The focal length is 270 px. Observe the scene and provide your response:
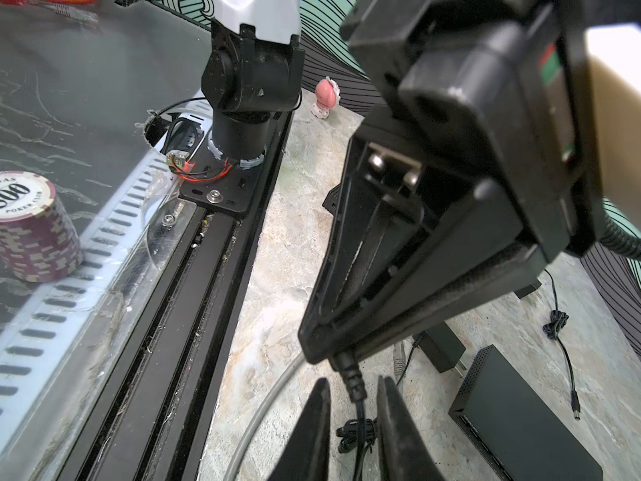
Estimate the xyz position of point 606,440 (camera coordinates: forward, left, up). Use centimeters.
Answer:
(31.8, -38.0, -25.0)

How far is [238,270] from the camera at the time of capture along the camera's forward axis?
0.293m

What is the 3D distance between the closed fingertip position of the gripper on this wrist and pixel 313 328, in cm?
2.4

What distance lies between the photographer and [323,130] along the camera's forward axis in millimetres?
492

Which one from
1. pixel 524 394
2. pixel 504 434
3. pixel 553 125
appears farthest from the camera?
pixel 524 394

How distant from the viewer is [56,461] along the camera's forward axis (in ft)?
0.610

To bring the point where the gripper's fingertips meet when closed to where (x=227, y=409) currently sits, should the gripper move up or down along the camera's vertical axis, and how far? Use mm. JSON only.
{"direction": "down", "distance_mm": 74}

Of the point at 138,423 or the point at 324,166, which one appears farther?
the point at 324,166

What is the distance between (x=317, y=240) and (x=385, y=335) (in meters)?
0.260

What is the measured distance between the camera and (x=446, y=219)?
0.195 ft

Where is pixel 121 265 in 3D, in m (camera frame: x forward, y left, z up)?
(0.256, 0.168, -0.020)

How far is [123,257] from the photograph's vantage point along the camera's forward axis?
26.1 cm

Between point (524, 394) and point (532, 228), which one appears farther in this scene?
point (524, 394)

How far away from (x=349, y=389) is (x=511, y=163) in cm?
7.6

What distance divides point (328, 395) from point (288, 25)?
28.4 cm

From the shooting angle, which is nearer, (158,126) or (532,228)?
(532,228)

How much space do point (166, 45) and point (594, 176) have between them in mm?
580

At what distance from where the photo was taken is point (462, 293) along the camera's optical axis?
7.8 centimetres

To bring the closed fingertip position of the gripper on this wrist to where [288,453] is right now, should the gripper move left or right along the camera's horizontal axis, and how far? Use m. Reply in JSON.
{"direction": "left", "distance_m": 0.018}

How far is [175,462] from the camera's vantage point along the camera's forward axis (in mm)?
200

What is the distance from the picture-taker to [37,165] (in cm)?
28.4

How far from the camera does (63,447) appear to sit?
190 millimetres

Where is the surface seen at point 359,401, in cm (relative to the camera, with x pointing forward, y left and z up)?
(8.6, -1.3, -4.8)

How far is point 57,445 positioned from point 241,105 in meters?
0.267

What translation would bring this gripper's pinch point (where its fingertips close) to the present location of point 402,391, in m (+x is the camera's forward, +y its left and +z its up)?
(0.178, -0.074, -0.096)

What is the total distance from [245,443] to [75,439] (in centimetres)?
10.2

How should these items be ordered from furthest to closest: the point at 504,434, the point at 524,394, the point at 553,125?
the point at 524,394
the point at 504,434
the point at 553,125
